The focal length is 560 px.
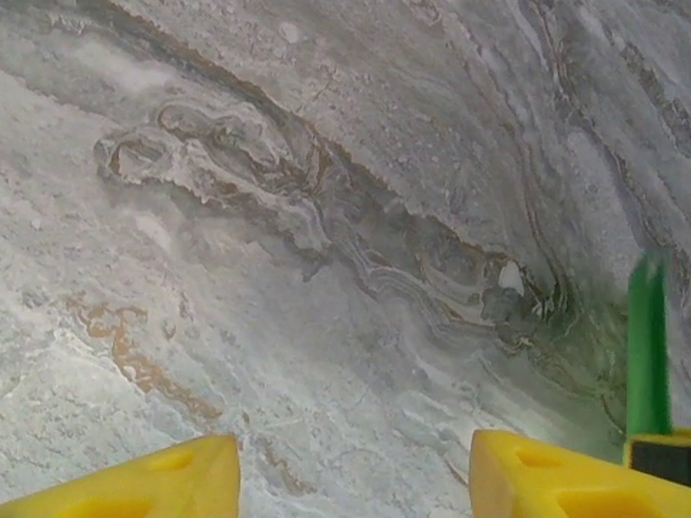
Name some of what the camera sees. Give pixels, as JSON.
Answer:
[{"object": "paper plane", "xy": [647, 344]}]

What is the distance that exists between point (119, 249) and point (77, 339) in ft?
0.12

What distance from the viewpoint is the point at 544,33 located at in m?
0.37

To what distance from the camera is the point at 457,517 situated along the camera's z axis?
10.98 inches

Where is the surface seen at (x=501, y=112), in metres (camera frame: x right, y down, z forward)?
(0.094, -0.089, 0.338)

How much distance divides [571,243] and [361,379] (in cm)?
18.2

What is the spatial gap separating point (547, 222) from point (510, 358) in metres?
0.09

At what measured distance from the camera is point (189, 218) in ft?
0.73

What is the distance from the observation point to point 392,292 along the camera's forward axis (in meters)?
0.28

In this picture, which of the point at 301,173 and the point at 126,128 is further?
the point at 301,173

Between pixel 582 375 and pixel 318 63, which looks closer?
pixel 318 63

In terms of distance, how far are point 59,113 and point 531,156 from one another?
26.4 cm

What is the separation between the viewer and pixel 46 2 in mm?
205

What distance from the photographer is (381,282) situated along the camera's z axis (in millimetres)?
272

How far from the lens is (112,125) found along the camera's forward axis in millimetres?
212

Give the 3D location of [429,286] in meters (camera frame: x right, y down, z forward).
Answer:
(0.043, 0.014, 0.288)

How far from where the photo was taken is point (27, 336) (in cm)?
18.8

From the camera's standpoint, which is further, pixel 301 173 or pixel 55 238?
pixel 301 173
